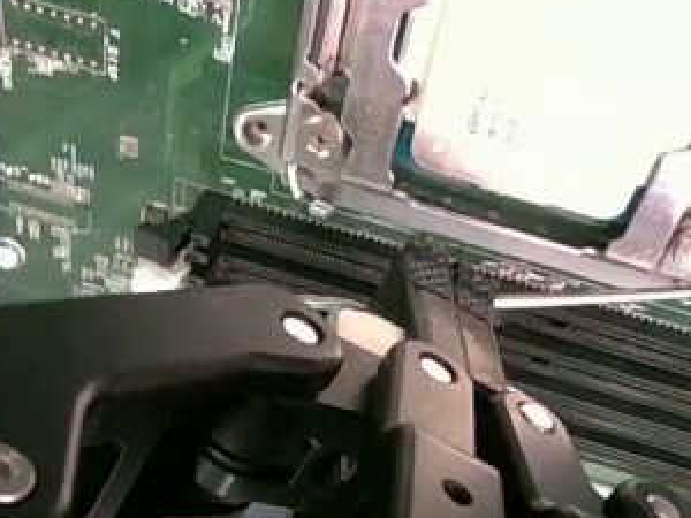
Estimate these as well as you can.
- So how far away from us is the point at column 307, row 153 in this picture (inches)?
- Approx. 6.6 in.
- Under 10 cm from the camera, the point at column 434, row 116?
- No.
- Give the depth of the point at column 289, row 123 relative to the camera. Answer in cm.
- Approx. 16.6 cm.
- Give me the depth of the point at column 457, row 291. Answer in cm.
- Approx. 15.2 cm.
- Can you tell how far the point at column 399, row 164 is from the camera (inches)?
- Approx. 6.4 in.
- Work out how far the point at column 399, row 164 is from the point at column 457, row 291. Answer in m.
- Approx. 0.026 m.
